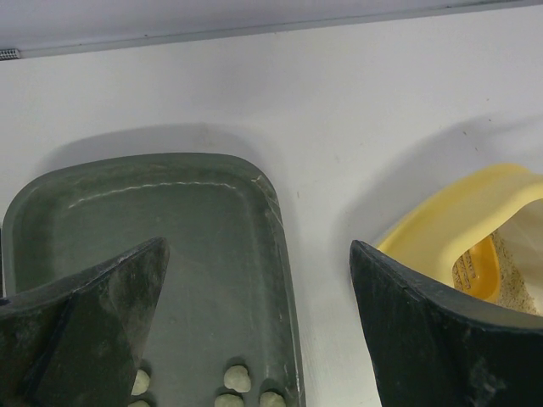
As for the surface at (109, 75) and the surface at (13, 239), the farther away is the surface at (109, 75).
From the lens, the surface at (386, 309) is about 11.6 centimeters away.
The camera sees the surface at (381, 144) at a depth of 44.4 centimeters.
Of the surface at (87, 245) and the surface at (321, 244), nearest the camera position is the surface at (87, 245).
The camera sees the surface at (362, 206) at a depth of 43.5 centimeters.
